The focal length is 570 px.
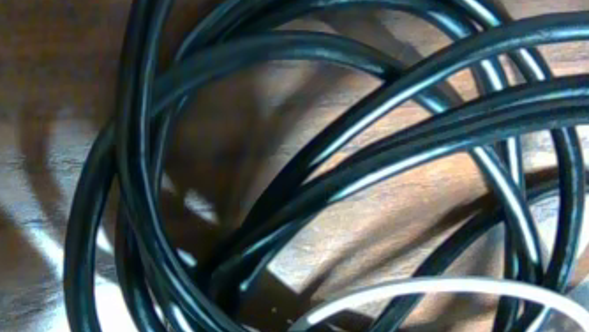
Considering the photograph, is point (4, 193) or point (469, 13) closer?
point (4, 193)

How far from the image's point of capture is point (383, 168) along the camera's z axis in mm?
97

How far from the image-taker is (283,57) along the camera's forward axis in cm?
9.4

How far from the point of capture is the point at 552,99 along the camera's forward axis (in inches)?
4.10

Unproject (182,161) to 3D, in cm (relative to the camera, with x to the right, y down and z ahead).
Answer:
(-2.0, -0.1, 10.0)

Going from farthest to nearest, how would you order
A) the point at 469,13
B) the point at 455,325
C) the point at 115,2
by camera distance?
the point at 455,325
the point at 469,13
the point at 115,2

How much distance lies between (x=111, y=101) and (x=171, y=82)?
0.037 feet

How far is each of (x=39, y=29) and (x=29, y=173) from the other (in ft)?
0.075

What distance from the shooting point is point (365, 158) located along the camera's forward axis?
9.8cm

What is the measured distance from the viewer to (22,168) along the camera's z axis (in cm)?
8.7

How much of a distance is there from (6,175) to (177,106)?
0.097ft

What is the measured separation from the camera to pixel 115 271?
0.332 ft

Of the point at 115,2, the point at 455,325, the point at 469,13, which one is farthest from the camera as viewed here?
the point at 455,325

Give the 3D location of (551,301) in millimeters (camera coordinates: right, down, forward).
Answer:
(53, 28, 126)

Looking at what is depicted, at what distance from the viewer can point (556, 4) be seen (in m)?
0.125

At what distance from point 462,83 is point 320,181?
41 millimetres

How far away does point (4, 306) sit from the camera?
94 millimetres

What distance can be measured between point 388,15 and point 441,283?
53 mm

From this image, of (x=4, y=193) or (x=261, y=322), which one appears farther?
(x=261, y=322)

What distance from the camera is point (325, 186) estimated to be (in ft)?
0.317

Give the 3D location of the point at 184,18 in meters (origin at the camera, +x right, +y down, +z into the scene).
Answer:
(-0.018, -0.023, 0.091)

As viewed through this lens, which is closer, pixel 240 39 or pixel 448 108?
pixel 240 39
